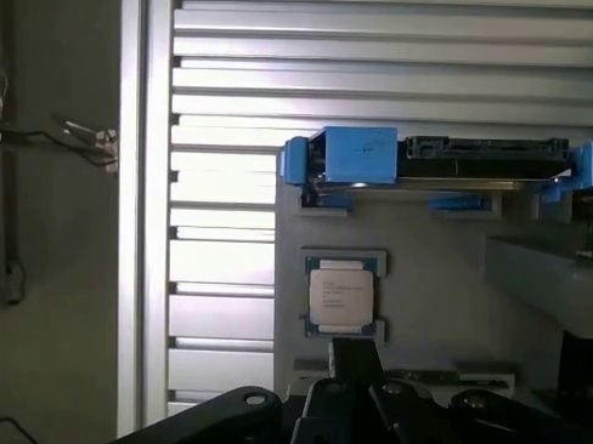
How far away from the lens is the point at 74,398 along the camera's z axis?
1209 mm

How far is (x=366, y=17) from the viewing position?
324 mm

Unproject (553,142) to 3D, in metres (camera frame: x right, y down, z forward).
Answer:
(0.095, -0.029, 0.172)

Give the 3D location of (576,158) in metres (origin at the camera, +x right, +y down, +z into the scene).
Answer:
(0.103, -0.023, 0.171)

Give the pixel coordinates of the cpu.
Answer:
(343, 294)

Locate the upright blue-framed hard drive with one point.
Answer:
[446,155]

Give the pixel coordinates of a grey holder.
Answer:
(441, 274)

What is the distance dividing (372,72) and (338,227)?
0.109 meters

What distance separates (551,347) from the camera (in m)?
0.318

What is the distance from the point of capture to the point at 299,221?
32.7cm

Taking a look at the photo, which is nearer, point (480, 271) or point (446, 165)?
point (446, 165)

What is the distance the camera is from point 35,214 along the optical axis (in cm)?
118.9

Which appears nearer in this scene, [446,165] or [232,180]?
[446,165]

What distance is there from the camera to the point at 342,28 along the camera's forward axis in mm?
326

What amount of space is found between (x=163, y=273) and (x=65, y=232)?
96.6 cm

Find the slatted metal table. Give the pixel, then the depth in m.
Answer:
(411, 45), 0.324 m

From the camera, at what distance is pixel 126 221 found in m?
0.341

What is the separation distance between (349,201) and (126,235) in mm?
158

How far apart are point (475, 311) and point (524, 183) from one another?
16.7 centimetres

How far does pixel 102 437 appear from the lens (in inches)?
47.59

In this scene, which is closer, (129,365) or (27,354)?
(129,365)
